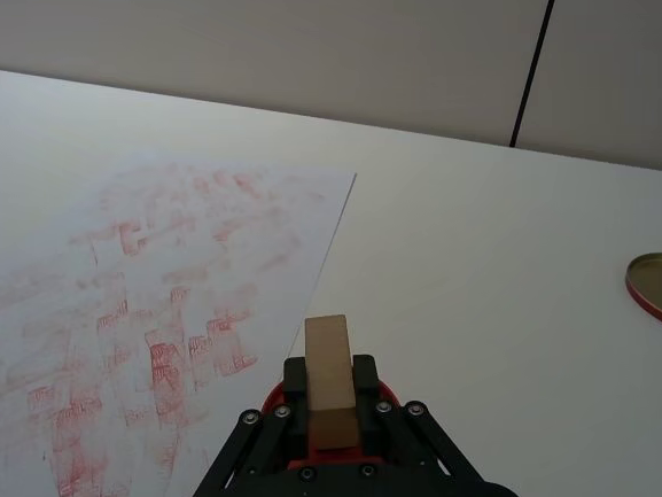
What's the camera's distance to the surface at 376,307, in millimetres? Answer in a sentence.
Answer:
The depth at the surface at 376,307 is 265 millimetres.
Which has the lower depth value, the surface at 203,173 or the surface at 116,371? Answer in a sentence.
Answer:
Between the surface at 116,371 and the surface at 203,173, the nearer to the camera turns out to be the surface at 116,371.
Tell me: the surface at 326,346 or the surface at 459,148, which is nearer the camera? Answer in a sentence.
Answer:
Between the surface at 326,346 and the surface at 459,148, the one that comes first in depth is the surface at 326,346.
